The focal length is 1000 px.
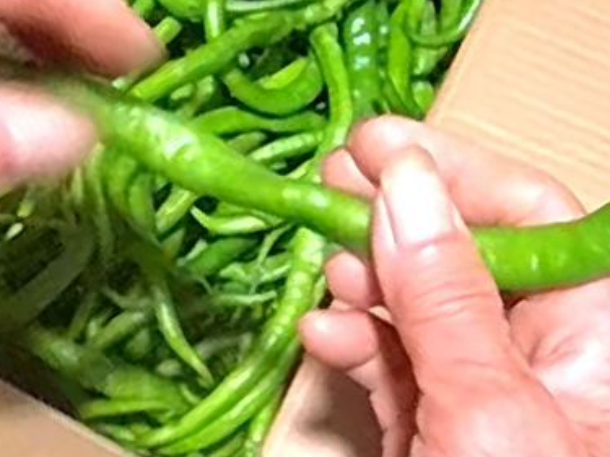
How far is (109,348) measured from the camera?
440mm

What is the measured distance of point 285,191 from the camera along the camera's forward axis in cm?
23.5

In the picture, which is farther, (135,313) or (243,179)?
(135,313)

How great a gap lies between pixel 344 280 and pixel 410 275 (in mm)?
35

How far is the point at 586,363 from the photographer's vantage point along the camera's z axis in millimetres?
206

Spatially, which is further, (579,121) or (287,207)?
(579,121)

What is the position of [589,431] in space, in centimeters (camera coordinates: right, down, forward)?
(5.6, 4.0, 19.7)

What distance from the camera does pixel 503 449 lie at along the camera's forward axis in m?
0.182

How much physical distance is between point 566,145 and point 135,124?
24.4cm

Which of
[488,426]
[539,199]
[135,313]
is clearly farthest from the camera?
[135,313]

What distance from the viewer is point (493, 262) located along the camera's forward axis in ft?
0.713

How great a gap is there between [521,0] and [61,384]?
0.265 m

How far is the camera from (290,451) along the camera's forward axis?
0.395 m

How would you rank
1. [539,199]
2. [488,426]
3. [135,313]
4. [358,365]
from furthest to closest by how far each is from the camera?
[135,313]
[358,365]
[539,199]
[488,426]

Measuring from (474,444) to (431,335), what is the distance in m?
0.026

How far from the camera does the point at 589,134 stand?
43.5cm

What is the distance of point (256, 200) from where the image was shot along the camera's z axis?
0.237m

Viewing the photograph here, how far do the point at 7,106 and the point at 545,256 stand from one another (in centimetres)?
11.6

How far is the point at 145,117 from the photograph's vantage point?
0.804 ft

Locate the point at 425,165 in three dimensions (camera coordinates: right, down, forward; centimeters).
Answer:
(2.6, -1.4, 21.7)

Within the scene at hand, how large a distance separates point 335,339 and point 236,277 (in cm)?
23.5

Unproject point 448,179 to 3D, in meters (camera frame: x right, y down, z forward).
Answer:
(0.032, -0.011, 0.227)

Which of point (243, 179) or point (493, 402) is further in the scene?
point (243, 179)
